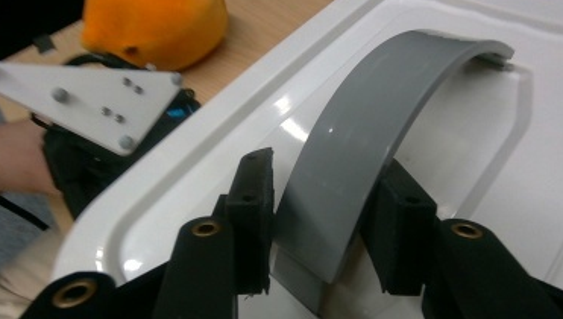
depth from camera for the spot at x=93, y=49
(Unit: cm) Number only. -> 32.9
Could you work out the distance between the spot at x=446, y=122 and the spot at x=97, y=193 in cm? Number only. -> 20.1
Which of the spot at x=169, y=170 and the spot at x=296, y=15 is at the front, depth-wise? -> spot at x=169, y=170
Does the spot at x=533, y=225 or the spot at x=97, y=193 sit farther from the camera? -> spot at x=97, y=193
